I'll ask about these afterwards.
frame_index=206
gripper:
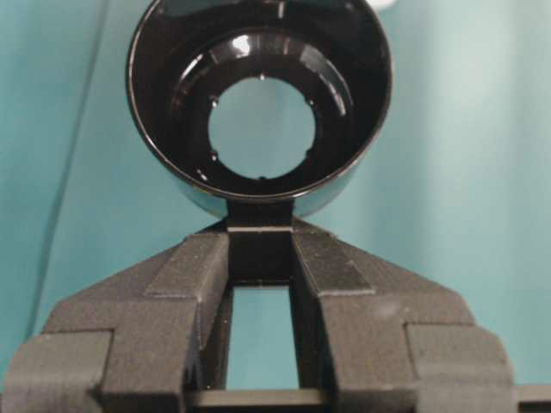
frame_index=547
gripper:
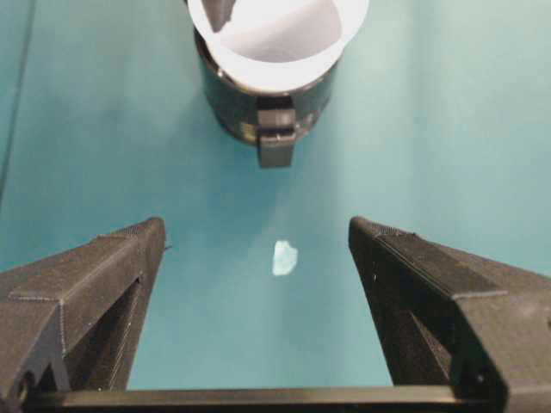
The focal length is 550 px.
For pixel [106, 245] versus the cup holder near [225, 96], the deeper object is the cup holder near [225, 96].
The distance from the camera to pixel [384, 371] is 27 centimeters.
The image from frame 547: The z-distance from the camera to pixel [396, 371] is 13 centimeters.
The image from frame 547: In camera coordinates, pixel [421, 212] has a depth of 30 centimeters.
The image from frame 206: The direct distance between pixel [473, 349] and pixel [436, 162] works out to 20 centimeters.
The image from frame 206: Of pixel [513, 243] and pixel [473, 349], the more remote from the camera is pixel [513, 243].
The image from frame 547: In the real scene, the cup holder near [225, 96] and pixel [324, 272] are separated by 10 centimeters, point to point.
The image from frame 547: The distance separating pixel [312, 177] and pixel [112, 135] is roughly 11 centimeters.
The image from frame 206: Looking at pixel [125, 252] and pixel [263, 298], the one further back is pixel [263, 298].
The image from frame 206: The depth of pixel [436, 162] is 28 centimeters.
